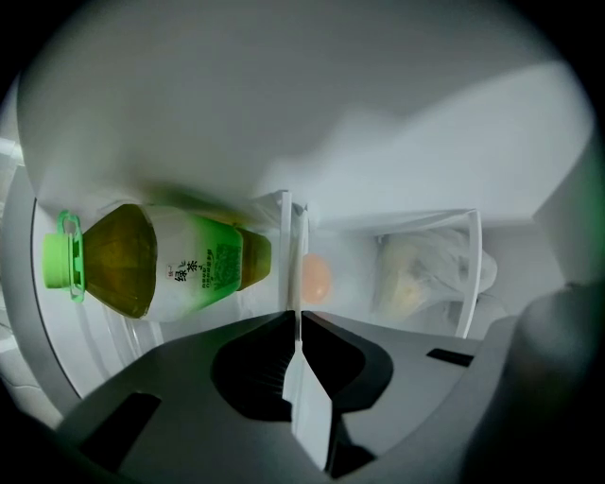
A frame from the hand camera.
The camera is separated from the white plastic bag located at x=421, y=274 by 24.9 cm.
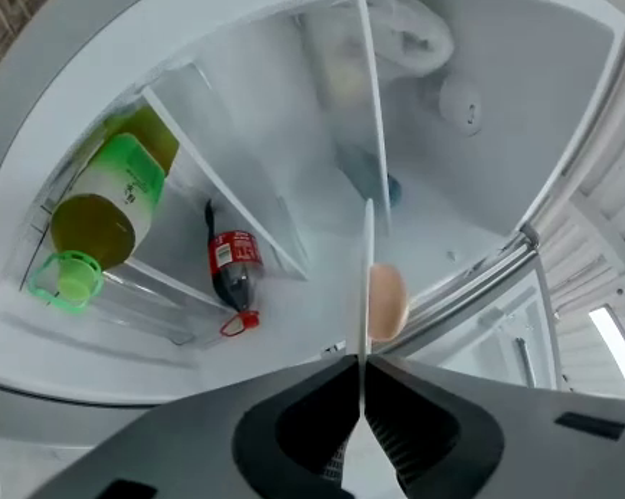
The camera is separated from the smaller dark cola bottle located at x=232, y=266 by 39.6 cm.
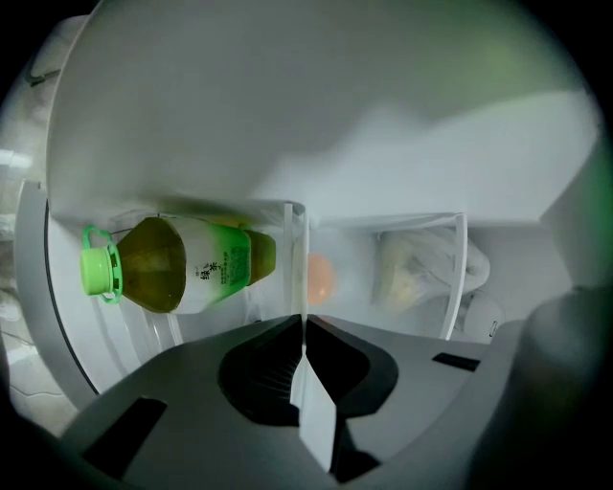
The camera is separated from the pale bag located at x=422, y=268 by 26.9 cm.
